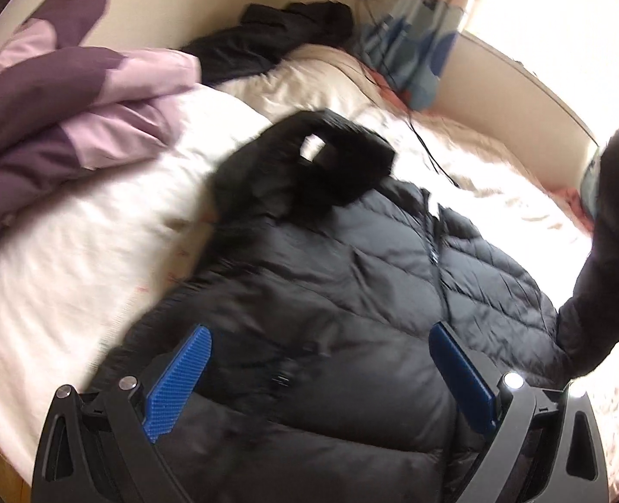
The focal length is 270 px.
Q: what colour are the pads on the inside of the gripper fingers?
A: blue
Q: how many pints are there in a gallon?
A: 8 pints
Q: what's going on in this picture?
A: a gripper with two fingers is held over a black puffer jacket spread out on a bed, with some bedding and other fabric around it.
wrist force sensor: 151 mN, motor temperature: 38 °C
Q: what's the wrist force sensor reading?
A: 151 mN
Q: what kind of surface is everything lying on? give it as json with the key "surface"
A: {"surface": "bed"}
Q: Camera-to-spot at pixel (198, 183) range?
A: 282 mm
